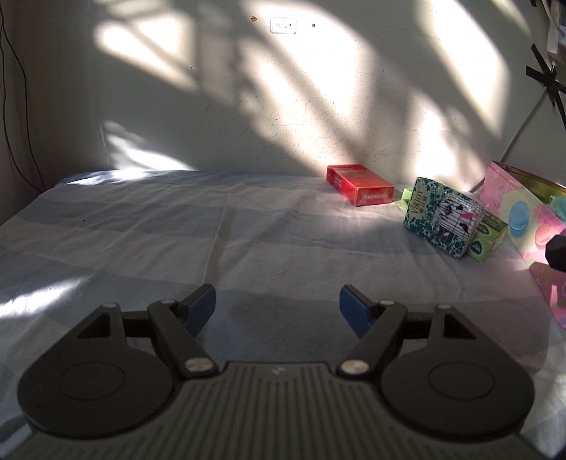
The z-distance from the camera to the green cardboard box at pixel x=489, y=235 is 7.9 in.
In camera coordinates, the floral tissue pack at pixel x=442, y=216 has a depth of 8.6 in.
Of the pair the spot at x=400, y=149 and the spot at x=112, y=255, the one farther out is the spot at x=400, y=149.
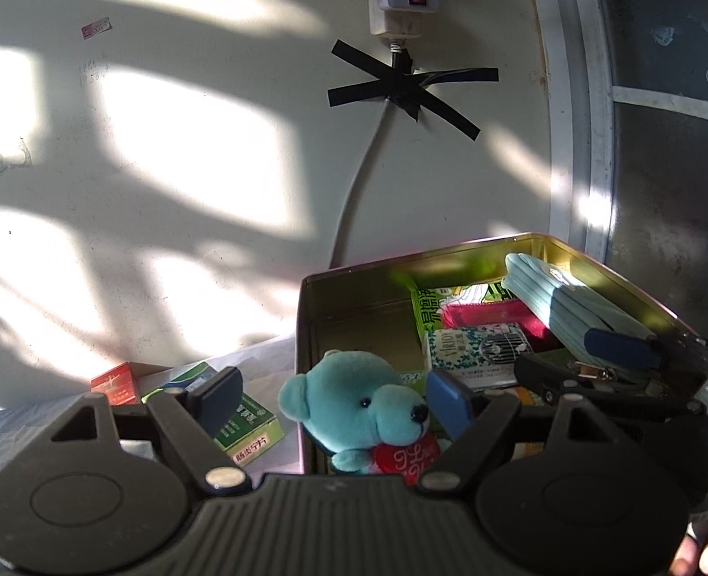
The z-distance from the camera to the gold tin at pixel x=463, y=250 is 16.3 in.
In camera coordinates, the green box at pixel x=244, y=431 has a depth of 9.9 in.
Of the pair the spot at x=80, y=363 and the teal bear at pixel x=360, y=409, the one farther out is the spot at x=80, y=363.
